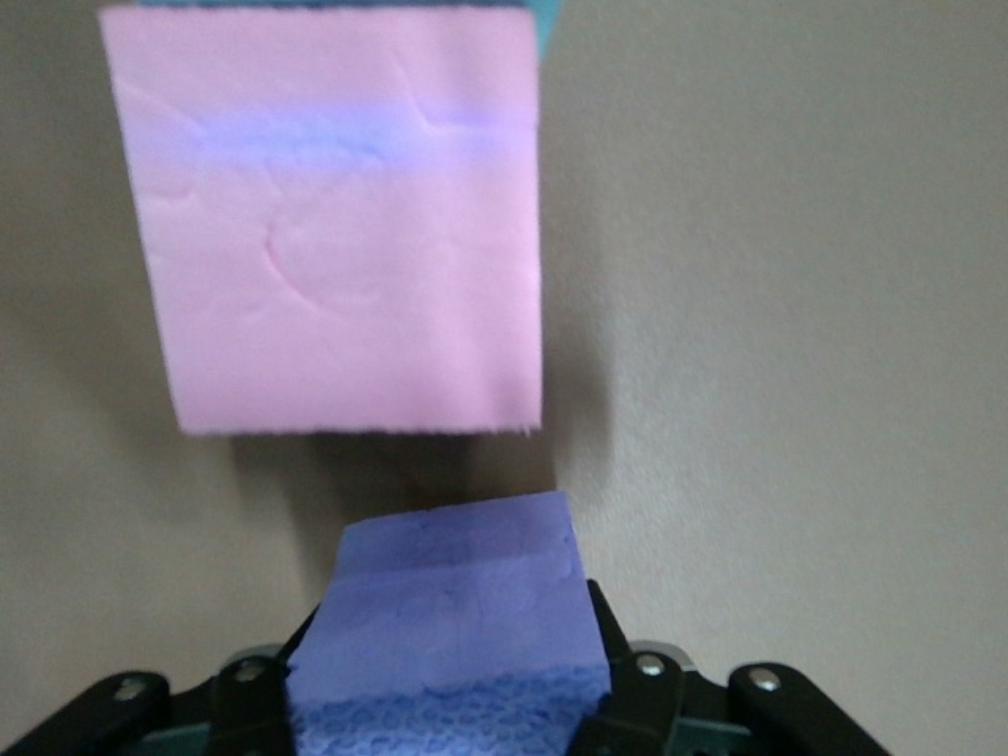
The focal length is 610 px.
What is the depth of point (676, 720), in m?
0.097
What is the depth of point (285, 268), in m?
0.094
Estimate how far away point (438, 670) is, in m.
0.102
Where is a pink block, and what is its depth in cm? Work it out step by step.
Pixel: (334, 177)
Endpoints: (139, 220), (537, 217)
Apparent size = sqrt((537 - 139)^2 + (220 - 217)^2) = 398 px
Physical size: about 6.0 cm
Depth = focal length * physical size / apparent size = 610 * 6.0 / 398 = 9.2 cm
